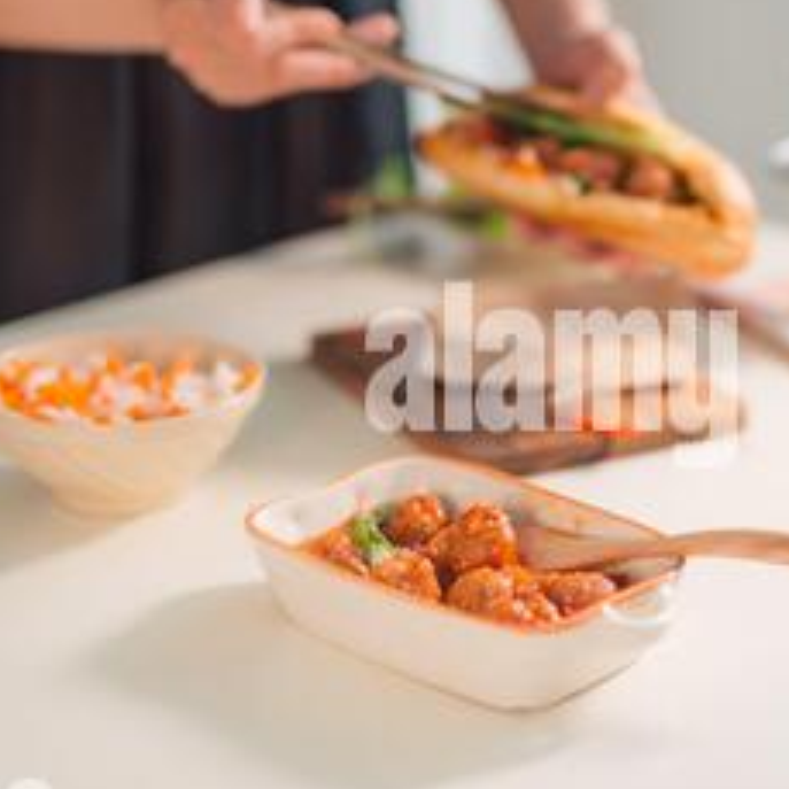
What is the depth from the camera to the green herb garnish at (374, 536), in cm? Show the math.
Edge pixels: (356, 515), (382, 561)
Real size parallel to the image plane ~ 2.9 cm
Size in pixels = sqrt((382 - 356)**2 + (561 - 515)**2) = 53 px
Focal length ~ 1850 px
Depth = focal length * real size / size in pixels = 1850 * 2.9 / 53 = 101.2 cm
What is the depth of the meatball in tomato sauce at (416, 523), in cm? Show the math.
Edge pixels: (384, 517), (450, 517)
Real size parallel to the image plane ~ 3.7 cm
Size in pixels = 450 - 384 = 66 px
Depth = focal length * real size / size in pixels = 1850 * 3.7 / 66 = 103.7 cm
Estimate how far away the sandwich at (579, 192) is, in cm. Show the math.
Edge pixels: (420, 135), (754, 251)
Real size parallel to the image plane ~ 27.5 cm
Size in pixels = sqrt((754 - 420)**2 + (251 - 135)**2) = 354 px
Depth = focal length * real size / size in pixels = 1850 * 27.5 / 354 = 143.7 cm
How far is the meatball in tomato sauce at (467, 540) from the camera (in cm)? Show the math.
Edge pixels: (426, 548), (515, 529)
Real size parallel to the image plane ~ 4.9 cm
Size in pixels = sqrt((515 - 426)**2 + (548 - 529)**2) = 91 px
Depth = focal length * real size / size in pixels = 1850 * 4.9 / 91 = 99.6 cm
